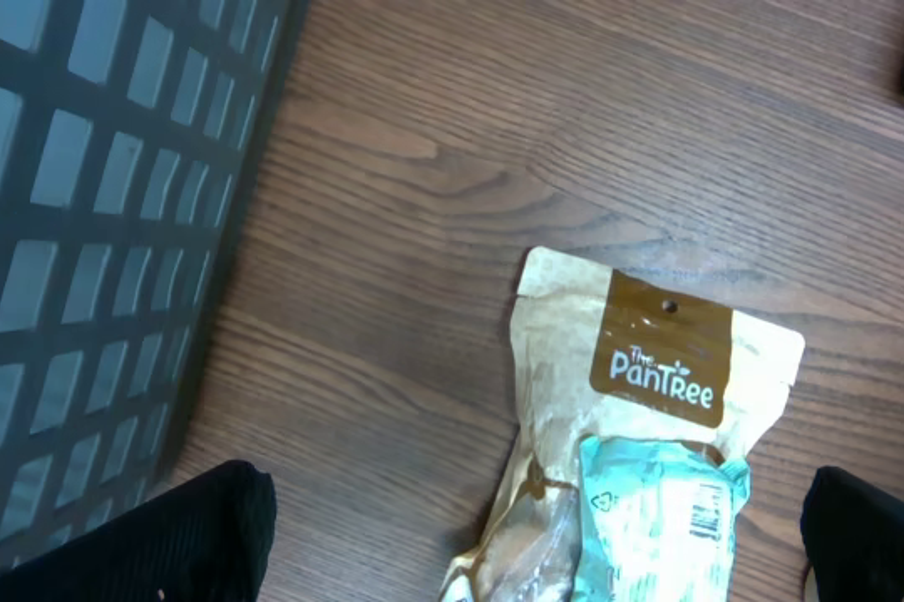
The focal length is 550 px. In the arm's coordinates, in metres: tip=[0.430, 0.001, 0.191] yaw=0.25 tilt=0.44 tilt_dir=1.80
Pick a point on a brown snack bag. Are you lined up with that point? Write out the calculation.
Brown snack bag: pixel (647, 365)
Spot straight below the gripper: (521, 367)
Error right in the picture ≈ 0.059 m
Error up in the picture ≈ 0.002 m
Picture right, in the arm's axes = (cos(yaw), sin(yaw)) = (cos(0.25), sin(0.25)) = (0.969, 0.247)
Picture up, in the arm's axes = (-sin(yaw), cos(yaw)) = (-0.247, 0.969)
Move = error right * picture right + error up * picture up = 0.059 * (0.969, 0.247) + 0.002 * (-0.247, 0.969) = (0.057, 0.017) m
Goal = tip + move = (0.430, 0.001) + (0.057, 0.017) = (0.487, 0.018) m
Distance to move = sqrt(0.057^2 + 0.017^2) = 0.059 m
Lined up (within 0.02 m)? 0.059 >= 0.02, so no
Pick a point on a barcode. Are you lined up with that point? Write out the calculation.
Barcode: pixel (705, 515)
Spot straight below the gripper: (521, 367)
Error right in the picture ≈ 0.080 m
Error up in the picture ≈ -0.061 m
Picture right, in the arm's axes = (cos(yaw), sin(yaw)) = (cos(0.25), sin(0.25)) = (0.969, 0.247)
Picture up, in the arm's axes = (-sin(yaw), cos(yaw)) = (-0.247, 0.969)
Move = error right * picture right + error up * picture up = 0.080 * (0.969, 0.247) + (-0.061) * (-0.247, 0.969) = (0.093, -0.039) m
Goal = tip + move = (0.430, 0.001) + (0.093, -0.039) = (0.523, -0.038) m
Distance to move = sqrt(0.093^2 + (-0.039)^2) = 0.101 m
Lined up (within 0.02 m)? 0.101 >= 0.02, so no
